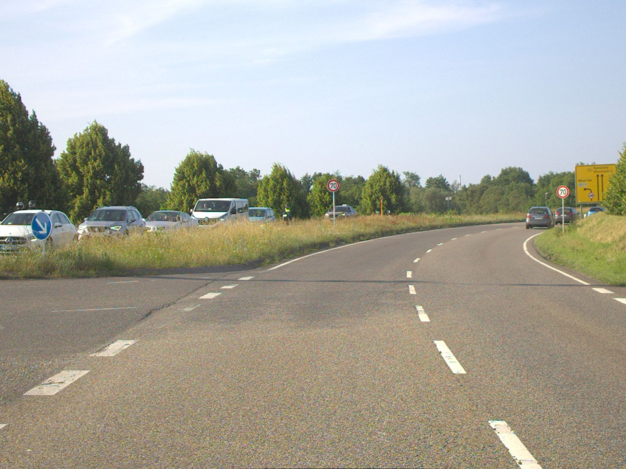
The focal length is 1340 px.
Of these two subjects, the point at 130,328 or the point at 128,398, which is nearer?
the point at 128,398

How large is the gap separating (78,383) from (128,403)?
1.25 m

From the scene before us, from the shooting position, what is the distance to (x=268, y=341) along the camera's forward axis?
15323 millimetres

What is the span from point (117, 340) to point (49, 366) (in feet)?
8.27

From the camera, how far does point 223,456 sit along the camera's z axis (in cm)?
822

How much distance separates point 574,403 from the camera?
10.7 metres

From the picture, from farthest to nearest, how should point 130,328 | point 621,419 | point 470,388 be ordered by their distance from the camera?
point 130,328
point 470,388
point 621,419

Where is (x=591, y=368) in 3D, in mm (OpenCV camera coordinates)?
(2729, 1305, 13088)

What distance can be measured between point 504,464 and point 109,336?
842 centimetres

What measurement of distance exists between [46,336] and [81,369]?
10.3ft

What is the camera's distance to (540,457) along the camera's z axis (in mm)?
8348

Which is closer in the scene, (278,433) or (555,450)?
(555,450)

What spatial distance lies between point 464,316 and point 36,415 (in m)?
10.4

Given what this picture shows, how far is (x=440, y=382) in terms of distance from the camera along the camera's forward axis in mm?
11828

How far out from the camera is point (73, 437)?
8914 millimetres

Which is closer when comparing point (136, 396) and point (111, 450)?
point (111, 450)

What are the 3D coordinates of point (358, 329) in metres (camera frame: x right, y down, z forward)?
(0.58, 1.20, 16.97)

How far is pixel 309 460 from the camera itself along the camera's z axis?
820cm

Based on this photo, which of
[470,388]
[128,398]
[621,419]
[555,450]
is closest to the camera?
[555,450]

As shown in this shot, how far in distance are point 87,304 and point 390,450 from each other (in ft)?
42.5

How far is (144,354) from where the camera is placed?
13842 millimetres

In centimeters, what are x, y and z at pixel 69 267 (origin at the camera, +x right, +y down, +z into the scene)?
(-510, 70, 2808)

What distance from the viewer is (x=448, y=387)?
11.4 meters
